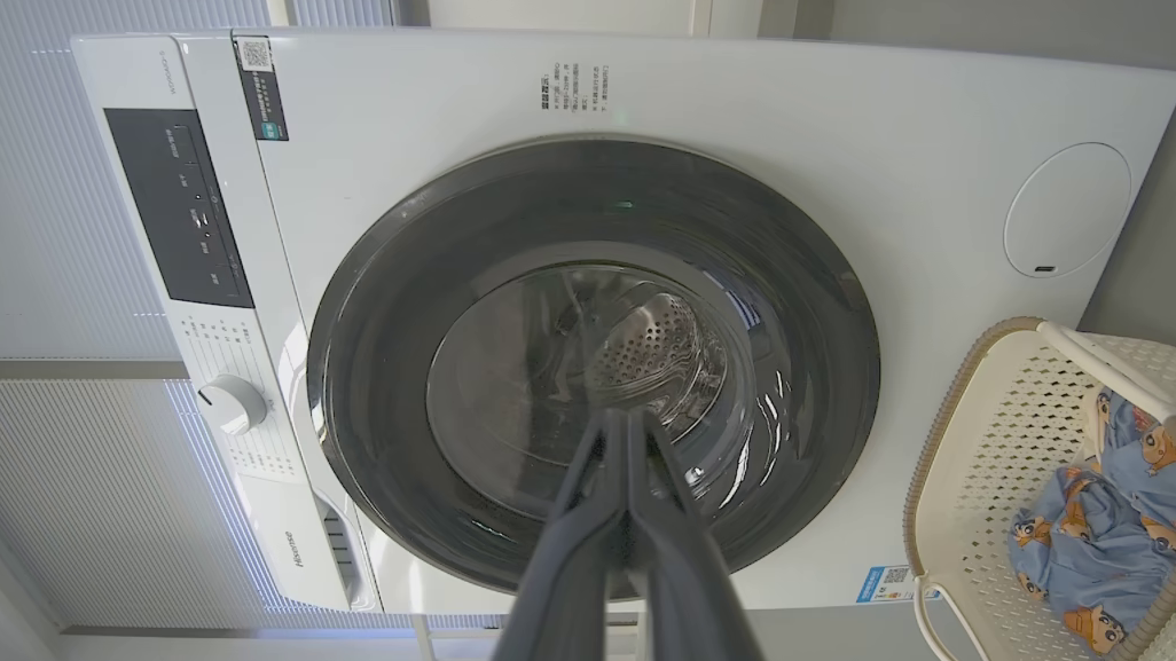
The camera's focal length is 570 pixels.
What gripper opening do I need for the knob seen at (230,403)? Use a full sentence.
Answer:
In reality, the knob seen at (230,403) is 5.2 cm wide.
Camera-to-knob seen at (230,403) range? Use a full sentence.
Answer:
The camera sees the knob seen at (230,403) at a depth of 47.5 cm.
